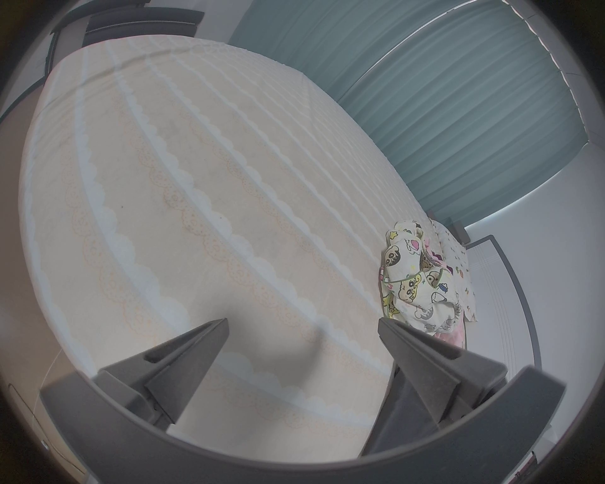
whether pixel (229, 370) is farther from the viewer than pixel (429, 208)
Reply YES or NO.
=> NO
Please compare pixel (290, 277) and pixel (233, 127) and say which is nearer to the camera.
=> The closer one is pixel (290, 277).
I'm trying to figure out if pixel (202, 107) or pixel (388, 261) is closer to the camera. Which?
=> Pixel (202, 107) is closer.
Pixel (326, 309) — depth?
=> It's roughly 16.7 centimeters from the lens.
